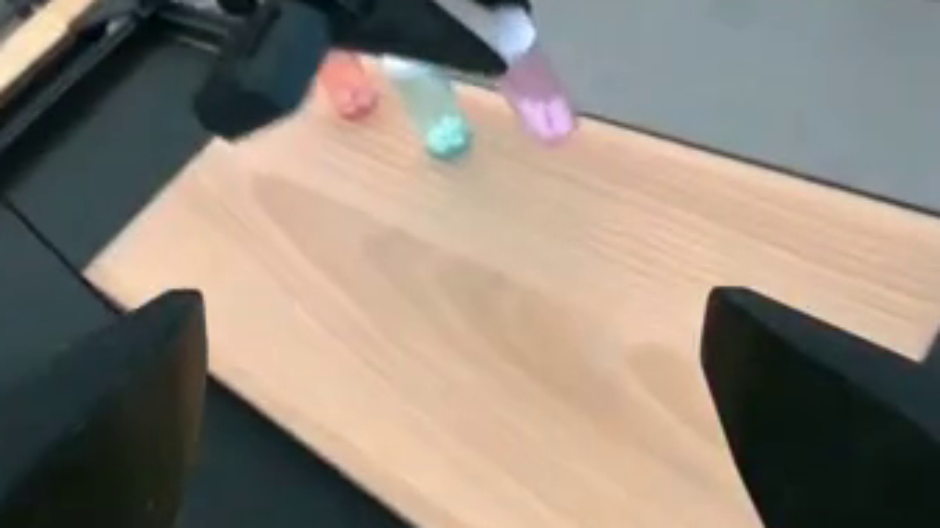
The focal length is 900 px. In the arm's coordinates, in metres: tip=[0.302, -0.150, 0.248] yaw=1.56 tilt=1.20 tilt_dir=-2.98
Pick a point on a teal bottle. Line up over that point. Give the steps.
Teal bottle: pixel (438, 120)
Going straight down, the gripper lands: below the picture
Gap right in the picture: about -0.059 m
Gap up in the picture: about 0.273 m
Picture right, in the arm's axes = (cos(yaw), sin(yaw)) = (cos(1.56), sin(1.56)) = (0.011, 1.000)
Picture up, in the arm's axes = (-sin(yaw), cos(yaw)) = (-1.000, 0.011)
Move = gap right * picture right + gap up * picture up = -0.059 * (0.011, 1.000) + 0.273 * (-1.000, 0.011) = (-0.274, -0.056) m
Target = tip + move = (0.302, -0.150) + (-0.274, -0.056) = (0.028, -0.206) m
Distance to move = sqrt((-0.274)^2 + (-0.056)^2) = 0.280 m
Lined up already (within 0.02 m)? 0.280 >= 0.02, so no
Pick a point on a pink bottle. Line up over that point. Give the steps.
Pink bottle: pixel (349, 84)
Going straight down, the gripper lands: below the picture
Gap right in the picture: about -0.106 m
Gap up in the picture: about 0.320 m
Picture right, in the arm's axes = (cos(yaw), sin(yaw)) = (cos(1.56), sin(1.56)) = (0.011, 1.000)
Picture up, in the arm's axes = (-sin(yaw), cos(yaw)) = (-1.000, 0.011)
Move = gap right * picture right + gap up * picture up = -0.106 * (0.011, 1.000) + 0.320 * (-1.000, 0.011) = (-0.321, -0.102) m
Target = tip + move = (0.302, -0.150) + (-0.321, -0.102) = (-0.019, -0.252) m
Distance to move = sqrt((-0.321)^2 + (-0.102)^2) = 0.337 m
Lined up already (within 0.02 m)? 0.337 >= 0.02, so no
